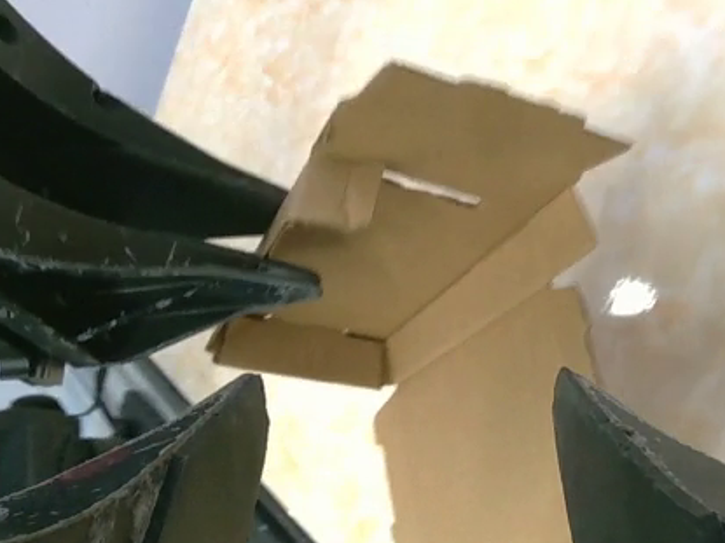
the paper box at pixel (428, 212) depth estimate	229mm
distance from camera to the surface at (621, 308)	293mm
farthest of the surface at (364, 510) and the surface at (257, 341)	the surface at (364, 510)
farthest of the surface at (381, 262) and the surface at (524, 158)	the surface at (381, 262)
